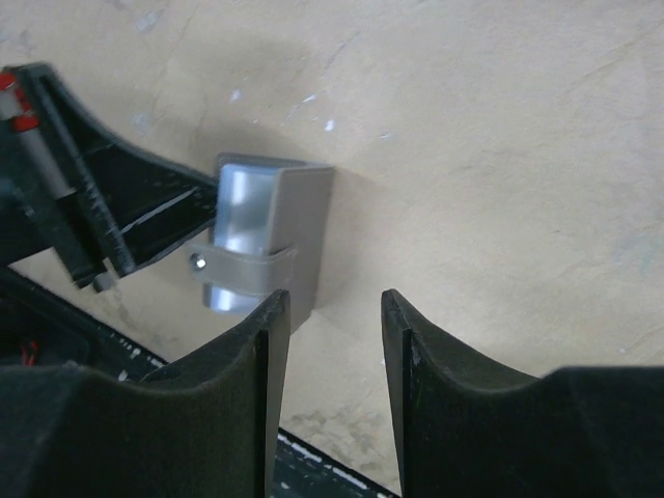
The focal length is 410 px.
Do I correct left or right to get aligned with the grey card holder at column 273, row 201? left
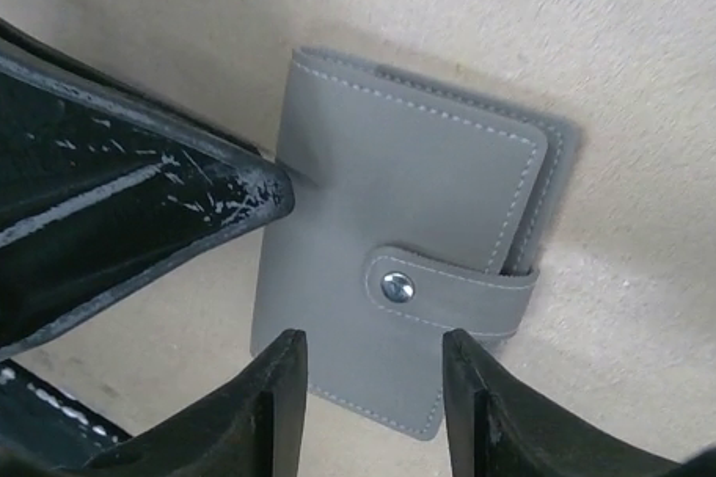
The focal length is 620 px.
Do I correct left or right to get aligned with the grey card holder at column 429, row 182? right
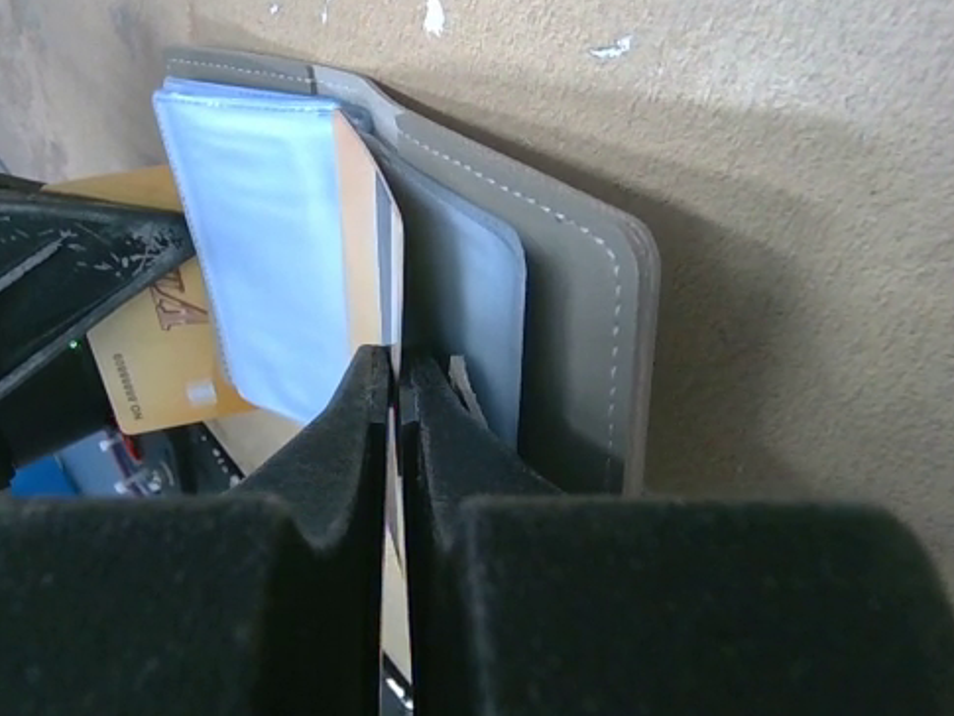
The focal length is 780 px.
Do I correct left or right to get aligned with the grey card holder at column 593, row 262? right
